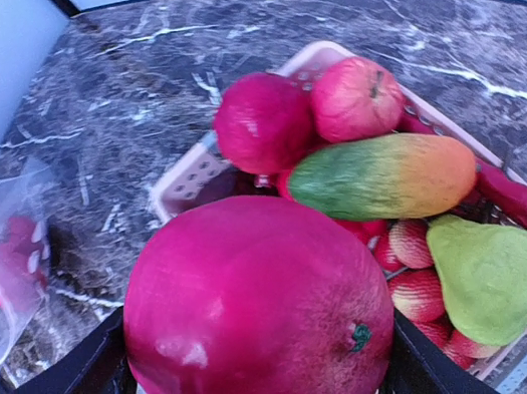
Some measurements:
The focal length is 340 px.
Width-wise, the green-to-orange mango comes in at 4.7 centimetres.
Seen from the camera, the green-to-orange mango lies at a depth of 17.4 centimetres.
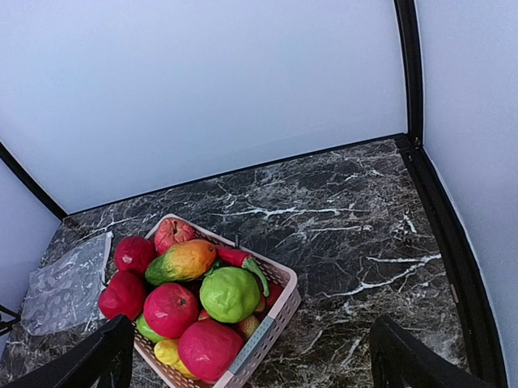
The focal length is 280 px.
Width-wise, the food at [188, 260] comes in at 5.0 centimetres.
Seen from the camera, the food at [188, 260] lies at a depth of 35.1 centimetres.
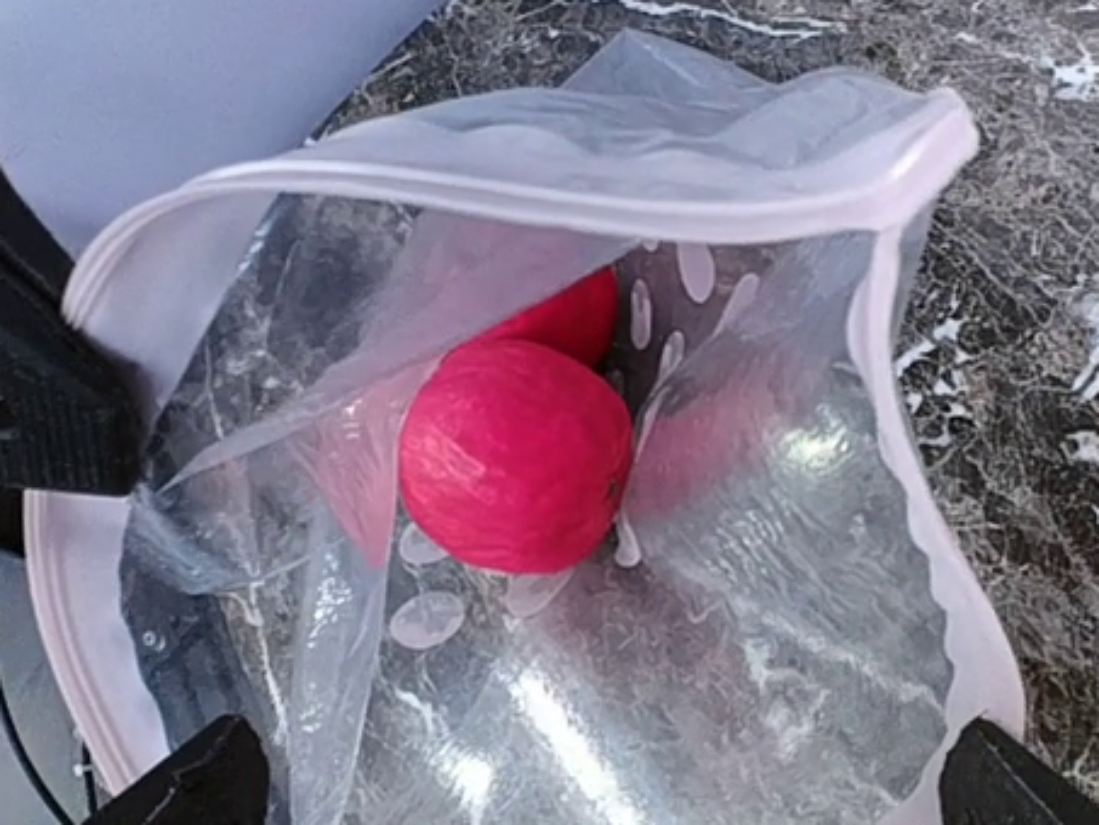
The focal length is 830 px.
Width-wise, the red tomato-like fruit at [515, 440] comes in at 7.2 centimetres.
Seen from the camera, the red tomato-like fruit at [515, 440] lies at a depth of 24.2 centimetres.
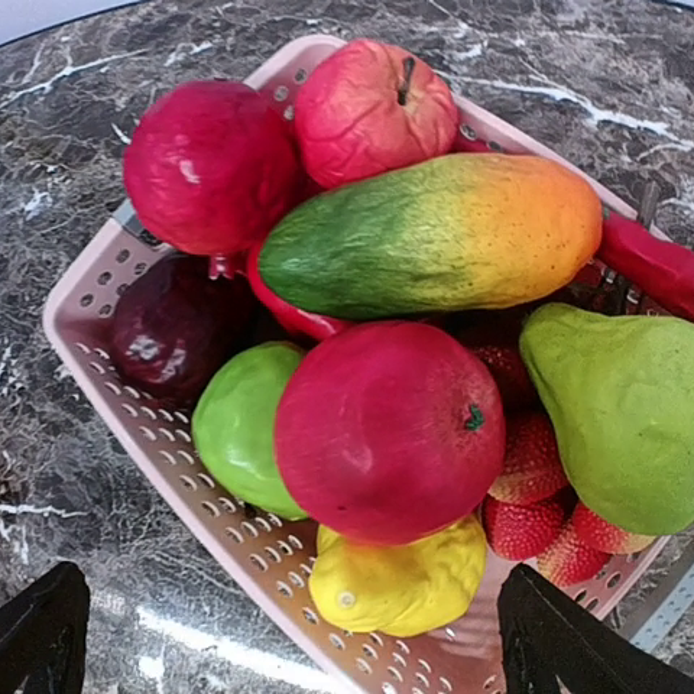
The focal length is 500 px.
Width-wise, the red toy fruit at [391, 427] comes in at 7.4 centimetres.
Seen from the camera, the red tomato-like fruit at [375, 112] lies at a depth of 15.8 centimetres.
